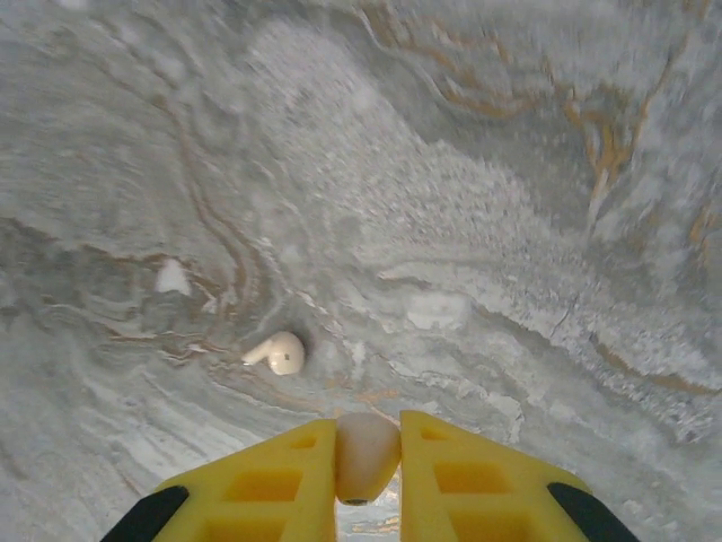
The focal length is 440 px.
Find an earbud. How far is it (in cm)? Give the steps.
Location: (282, 349)
Endpoints: (273, 335), (273, 372)
Apparent size = 372 - 335 = 37 px
Physical size ≈ 1.5 cm
Depth = focal length · physical size / apparent size = 440 · 1.5 / 37 = 17.8 cm
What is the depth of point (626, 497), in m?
0.148
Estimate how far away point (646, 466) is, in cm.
14.6
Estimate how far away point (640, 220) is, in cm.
14.7
